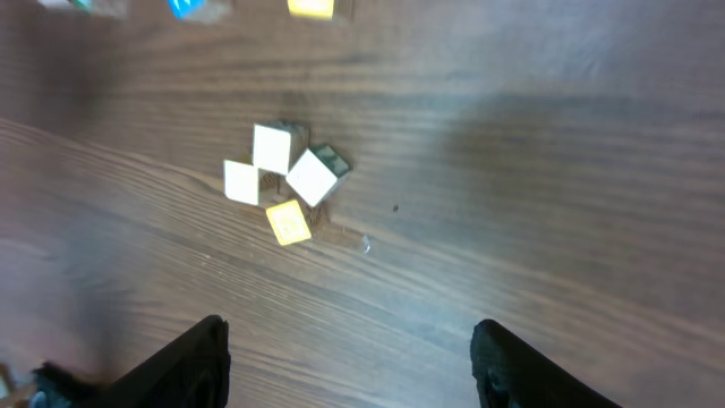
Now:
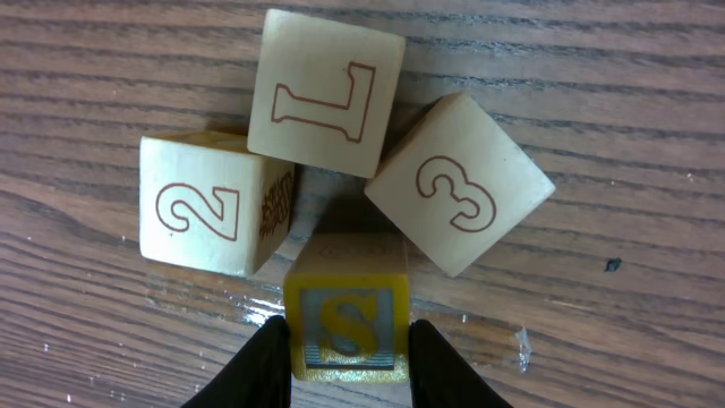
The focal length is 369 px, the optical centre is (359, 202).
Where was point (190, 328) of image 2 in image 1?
[247, 229]
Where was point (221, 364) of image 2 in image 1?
[259, 245]
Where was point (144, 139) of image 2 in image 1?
[225, 160]
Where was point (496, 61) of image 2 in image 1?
[342, 130]
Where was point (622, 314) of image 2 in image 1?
[403, 230]
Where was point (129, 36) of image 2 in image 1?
[224, 120]
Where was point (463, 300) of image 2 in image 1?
[342, 222]
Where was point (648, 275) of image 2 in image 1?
[409, 214]
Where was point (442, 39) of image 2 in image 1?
[323, 122]
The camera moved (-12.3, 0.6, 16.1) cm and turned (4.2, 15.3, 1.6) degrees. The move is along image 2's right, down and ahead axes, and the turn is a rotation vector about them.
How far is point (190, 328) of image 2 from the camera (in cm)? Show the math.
Same point in image 1: (247, 229)
Lens distortion: small
Corrected for the turn = (247, 229) rotated by (-4.2, -15.3, -1.6) degrees = (126, 267)
Parallax in x = 126 − 190 = -64 px
Pixels from centre = 126 − 359 = -233 px
Depth = (focal length × move right − pixels from centre × move ahead) / parallax = (369 × (-12.3) − (-233) × 16.1) / (-64) = (-4538.7 − (-3751.3)) / (-64) = -787.4 / (-64) = 12.3 cm
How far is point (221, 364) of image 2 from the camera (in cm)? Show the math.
Same point in image 1: (259, 245)
Lens distortion: small
Corrected for the turn = (259, 245) rotated by (-4.2, -15.3, -1.6) degrees = (142, 284)
Parallax in y = 284 − 364 = -80 px
Pixels from centre = 284 − 202 = 82 px
Depth = (focal length × move down − pixels from centre × move ahead) / parallax = (369 × 0.6 − 82 × 16.1) / (-80) = (221.4 − 1320.2) / (-80) = -1098.8 / (-80) = 13.7 cm
